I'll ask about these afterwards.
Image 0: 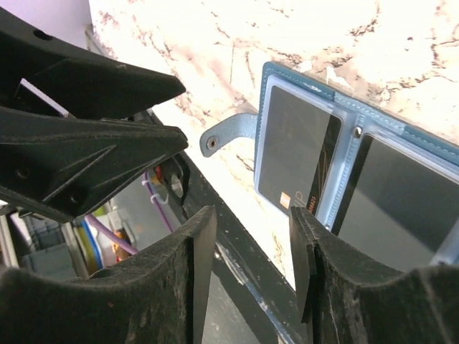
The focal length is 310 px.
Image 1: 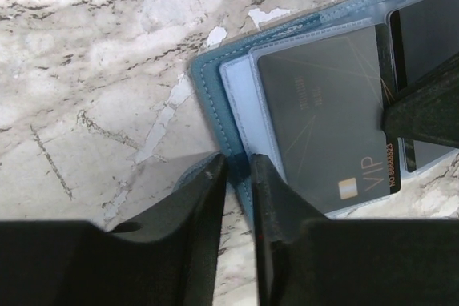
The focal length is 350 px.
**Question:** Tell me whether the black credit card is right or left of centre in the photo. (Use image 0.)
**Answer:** right

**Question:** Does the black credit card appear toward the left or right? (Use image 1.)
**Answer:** right

